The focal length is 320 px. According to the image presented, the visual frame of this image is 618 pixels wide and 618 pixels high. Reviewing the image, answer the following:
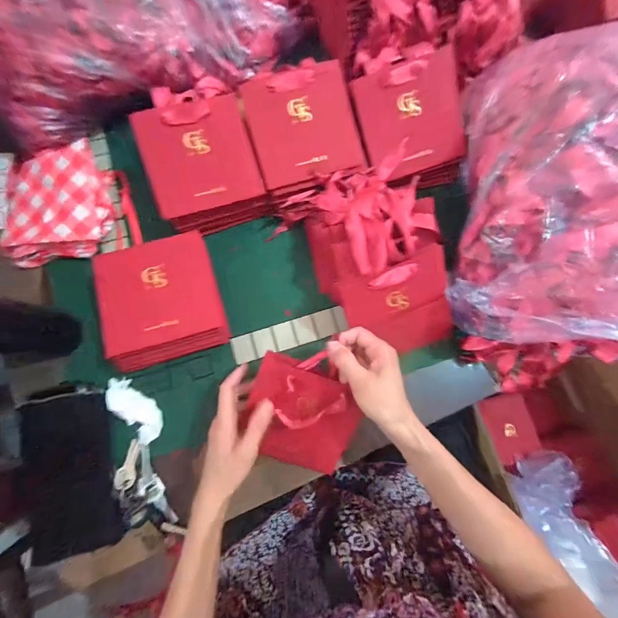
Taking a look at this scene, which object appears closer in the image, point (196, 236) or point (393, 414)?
point (393, 414)

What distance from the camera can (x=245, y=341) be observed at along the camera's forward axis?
1.517ft

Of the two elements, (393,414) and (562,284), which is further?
(562,284)

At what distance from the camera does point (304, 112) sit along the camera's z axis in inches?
16.85

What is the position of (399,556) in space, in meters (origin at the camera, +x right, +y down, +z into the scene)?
(0.115, 0.316, 0.407)

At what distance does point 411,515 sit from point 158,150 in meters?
0.614

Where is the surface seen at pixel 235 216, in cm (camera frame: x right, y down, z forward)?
(-11.1, -13.8, 47.6)

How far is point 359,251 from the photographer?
1.277 ft

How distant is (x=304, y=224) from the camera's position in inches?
18.84

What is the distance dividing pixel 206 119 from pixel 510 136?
0.388 meters

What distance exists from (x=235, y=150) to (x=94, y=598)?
1.098 m

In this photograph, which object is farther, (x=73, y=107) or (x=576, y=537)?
(x=576, y=537)

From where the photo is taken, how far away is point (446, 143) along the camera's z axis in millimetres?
448

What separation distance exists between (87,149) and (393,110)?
1.446ft

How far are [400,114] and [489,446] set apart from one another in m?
0.534

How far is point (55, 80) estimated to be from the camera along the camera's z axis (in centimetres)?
42.1

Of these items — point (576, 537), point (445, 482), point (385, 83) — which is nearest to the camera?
point (445, 482)

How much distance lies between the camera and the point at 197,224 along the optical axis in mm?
464

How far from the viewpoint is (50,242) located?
454 millimetres

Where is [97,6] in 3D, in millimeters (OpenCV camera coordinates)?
(-268, -384, 404)

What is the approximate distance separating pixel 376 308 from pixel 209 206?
0.260 metres

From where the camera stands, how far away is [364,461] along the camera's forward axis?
0.563 metres

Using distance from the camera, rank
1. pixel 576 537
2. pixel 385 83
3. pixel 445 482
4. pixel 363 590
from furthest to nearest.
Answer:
1. pixel 576 537
2. pixel 385 83
3. pixel 363 590
4. pixel 445 482
